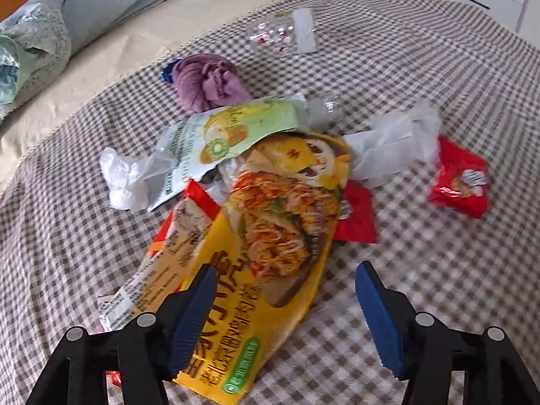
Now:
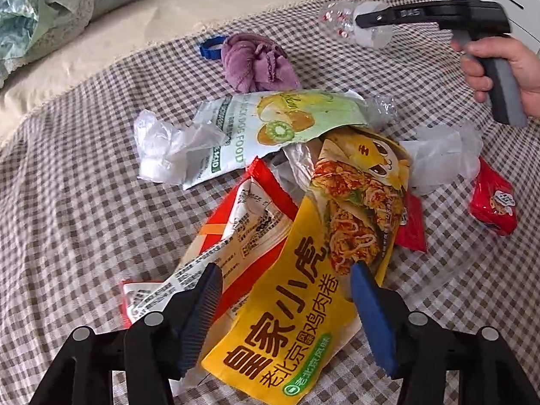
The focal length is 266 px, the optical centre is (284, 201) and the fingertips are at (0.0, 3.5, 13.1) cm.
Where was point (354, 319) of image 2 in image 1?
[288, 323]
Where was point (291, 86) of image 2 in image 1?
[241, 98]
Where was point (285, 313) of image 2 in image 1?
[206, 319]
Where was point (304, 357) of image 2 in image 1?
[233, 358]
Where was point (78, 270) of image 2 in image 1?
[70, 290]
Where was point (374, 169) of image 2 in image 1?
[302, 172]
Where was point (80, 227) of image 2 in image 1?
[69, 255]
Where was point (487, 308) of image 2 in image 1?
[454, 301]
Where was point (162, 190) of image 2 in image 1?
[131, 215]
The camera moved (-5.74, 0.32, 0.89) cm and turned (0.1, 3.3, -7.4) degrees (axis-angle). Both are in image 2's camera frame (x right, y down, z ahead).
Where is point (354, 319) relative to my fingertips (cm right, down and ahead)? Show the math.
In image 1: (288, 323)
Lens distortion: too large to triangulate
Depth by eye ≈ 14.0 cm
Right of the camera ≈ 4.1 cm
Down from the camera ≈ 6.9 cm
From the fingertips = (right, down, depth) − fingertips = (4.1, 6.9, 14.0) − (0.0, 3.5, 13.1) = (4.1, 3.4, 0.9) cm
If I closed now, would that point be between the fingertips? no
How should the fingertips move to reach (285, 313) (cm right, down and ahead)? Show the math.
In image 1: (206, 319)
Lens distortion: too large to triangulate
Depth by eye ≈ 11.9 cm
Right of the camera ≈ 0.0 cm
Down from the camera ≈ 5.4 cm
From the fingertips = (right, down, depth) − fingertips = (0.0, 5.4, 11.9) − (0.0, 3.5, 13.1) = (0.0, 1.9, -1.2) cm
If I closed now, would that point be between the fingertips? maybe
